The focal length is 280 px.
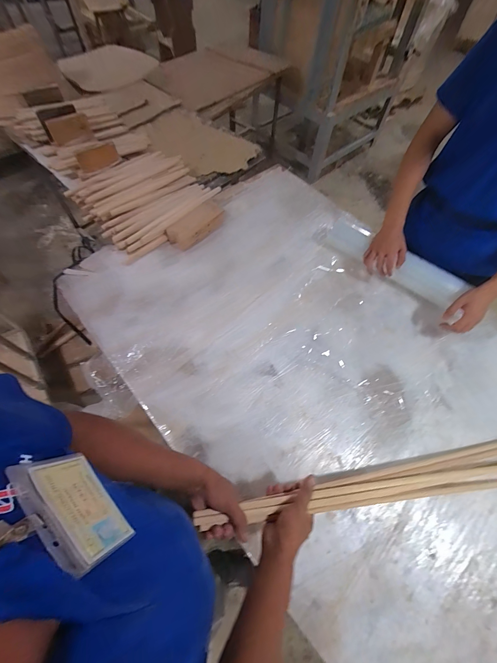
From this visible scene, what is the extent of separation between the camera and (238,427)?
69.9 cm

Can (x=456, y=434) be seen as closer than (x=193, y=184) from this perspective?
Yes

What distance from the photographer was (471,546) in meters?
0.601

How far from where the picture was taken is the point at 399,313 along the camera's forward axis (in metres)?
0.885

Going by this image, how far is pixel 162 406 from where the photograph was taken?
2.381ft

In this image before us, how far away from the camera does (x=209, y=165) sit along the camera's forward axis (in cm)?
132.8

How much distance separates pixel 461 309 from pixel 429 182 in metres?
0.407

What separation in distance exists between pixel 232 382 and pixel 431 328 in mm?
623

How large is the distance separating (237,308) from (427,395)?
0.582 metres

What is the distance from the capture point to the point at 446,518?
62.4cm

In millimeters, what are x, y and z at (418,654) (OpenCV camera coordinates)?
(315, 598, 520)

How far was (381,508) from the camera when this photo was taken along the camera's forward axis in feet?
2.044

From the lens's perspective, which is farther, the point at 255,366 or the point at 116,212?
the point at 116,212

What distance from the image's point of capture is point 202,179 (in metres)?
1.153

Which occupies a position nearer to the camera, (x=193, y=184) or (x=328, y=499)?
(x=328, y=499)

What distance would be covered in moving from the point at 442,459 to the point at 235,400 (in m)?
0.497

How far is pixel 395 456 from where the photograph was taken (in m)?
0.678

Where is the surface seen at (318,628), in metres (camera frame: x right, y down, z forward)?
(0.133, 0.566, 0.535)

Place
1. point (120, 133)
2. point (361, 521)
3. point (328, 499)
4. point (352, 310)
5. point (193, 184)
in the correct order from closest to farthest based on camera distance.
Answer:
point (328, 499) → point (361, 521) → point (352, 310) → point (193, 184) → point (120, 133)

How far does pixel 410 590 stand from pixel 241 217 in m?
1.143

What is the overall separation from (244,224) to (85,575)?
103.7cm

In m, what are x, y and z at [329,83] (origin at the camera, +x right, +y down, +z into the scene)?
(0.547, -1.675, 1.897)

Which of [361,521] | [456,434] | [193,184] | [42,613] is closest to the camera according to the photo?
[42,613]
